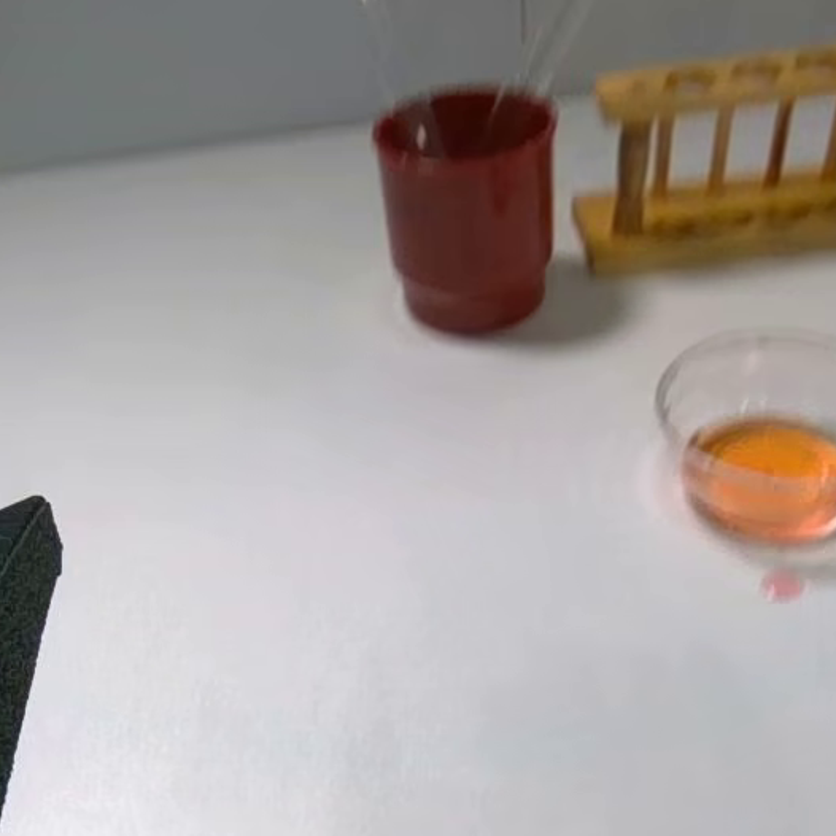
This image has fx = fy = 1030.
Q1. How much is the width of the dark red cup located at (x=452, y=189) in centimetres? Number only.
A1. 7.4

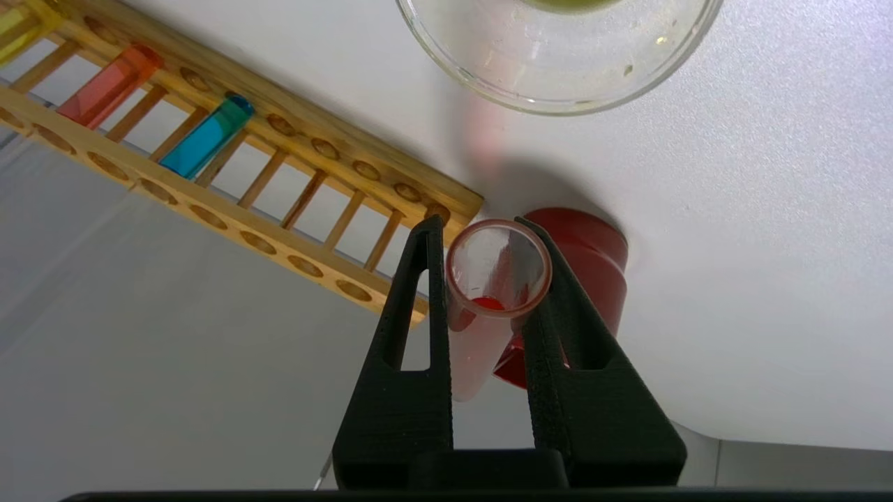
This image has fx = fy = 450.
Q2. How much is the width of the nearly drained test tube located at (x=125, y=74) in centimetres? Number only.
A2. 2.0

